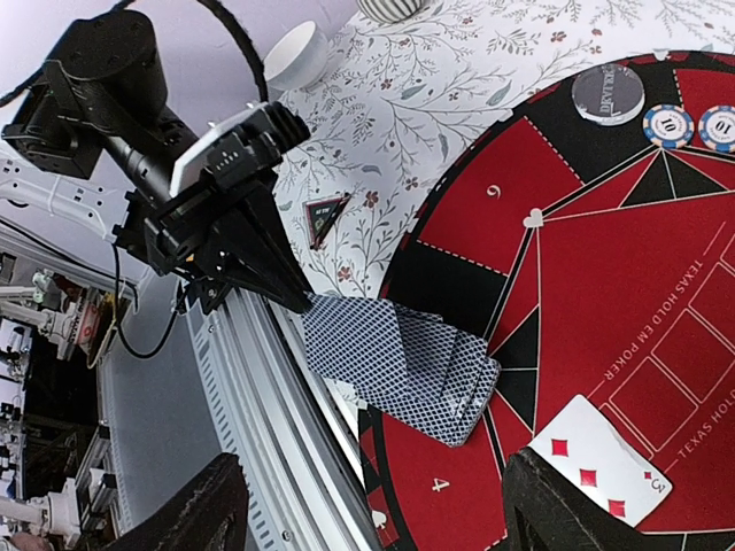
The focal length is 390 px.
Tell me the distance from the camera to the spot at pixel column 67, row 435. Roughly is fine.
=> 2573 millimetres
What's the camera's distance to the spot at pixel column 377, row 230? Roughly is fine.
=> 356 millimetres
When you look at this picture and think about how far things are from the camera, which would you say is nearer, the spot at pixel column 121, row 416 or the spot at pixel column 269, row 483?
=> The spot at pixel column 269, row 483
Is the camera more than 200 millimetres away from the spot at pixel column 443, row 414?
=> Yes
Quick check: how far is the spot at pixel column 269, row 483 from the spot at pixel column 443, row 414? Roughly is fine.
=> 203 millimetres
